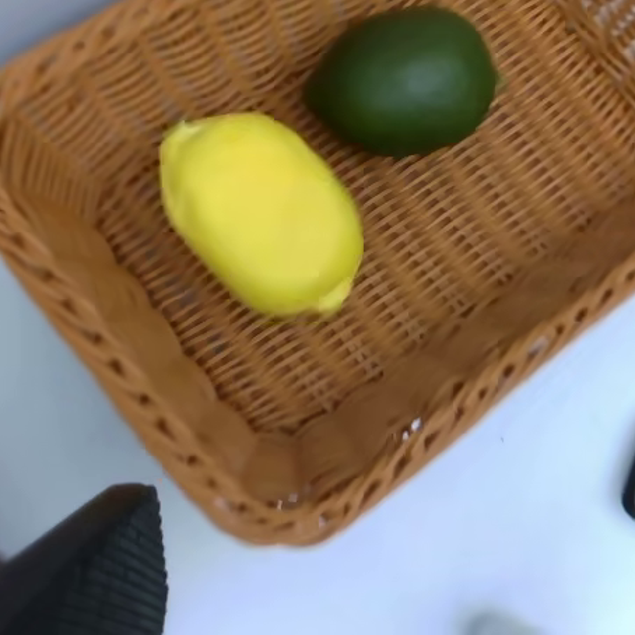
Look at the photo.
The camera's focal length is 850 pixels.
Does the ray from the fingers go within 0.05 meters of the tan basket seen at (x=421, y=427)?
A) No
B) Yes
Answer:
A
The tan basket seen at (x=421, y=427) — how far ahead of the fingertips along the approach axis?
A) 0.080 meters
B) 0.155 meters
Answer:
B
